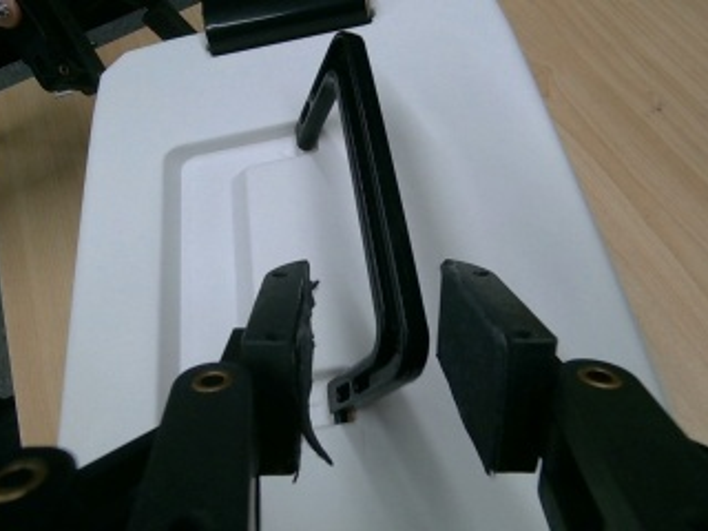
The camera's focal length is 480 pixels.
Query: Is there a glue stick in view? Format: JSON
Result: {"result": false}
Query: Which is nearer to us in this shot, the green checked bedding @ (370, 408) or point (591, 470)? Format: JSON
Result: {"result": null}
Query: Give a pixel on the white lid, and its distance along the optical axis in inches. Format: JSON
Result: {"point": [200, 242], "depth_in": 6.6}
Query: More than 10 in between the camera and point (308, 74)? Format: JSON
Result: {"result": false}
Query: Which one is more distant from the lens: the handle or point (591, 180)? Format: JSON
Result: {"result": "point (591, 180)"}
